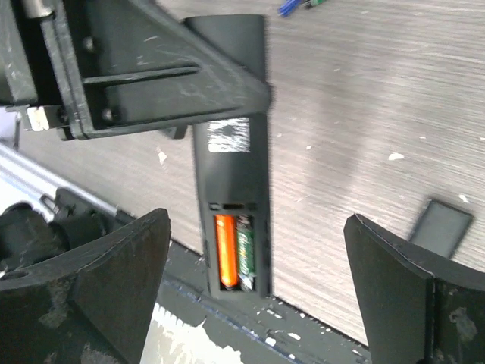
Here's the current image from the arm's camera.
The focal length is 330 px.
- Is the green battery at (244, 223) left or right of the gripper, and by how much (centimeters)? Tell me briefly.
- Approximately 0.7 centimeters left.
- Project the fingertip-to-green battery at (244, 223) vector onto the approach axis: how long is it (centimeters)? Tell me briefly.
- The green battery at (244, 223) is 1.3 centimeters ahead.
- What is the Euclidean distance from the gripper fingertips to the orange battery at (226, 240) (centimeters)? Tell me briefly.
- Roughly 3.6 centimeters.
